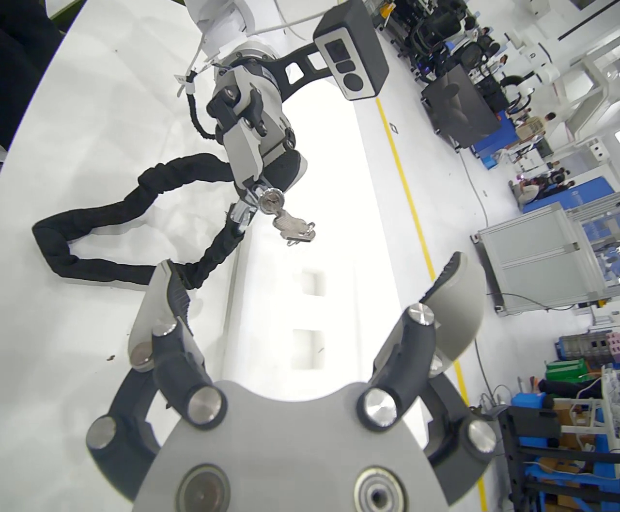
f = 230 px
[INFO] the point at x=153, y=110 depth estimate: 12.8 inches
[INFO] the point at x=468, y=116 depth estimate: 126.7 inches
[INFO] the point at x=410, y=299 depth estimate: 62.3 inches
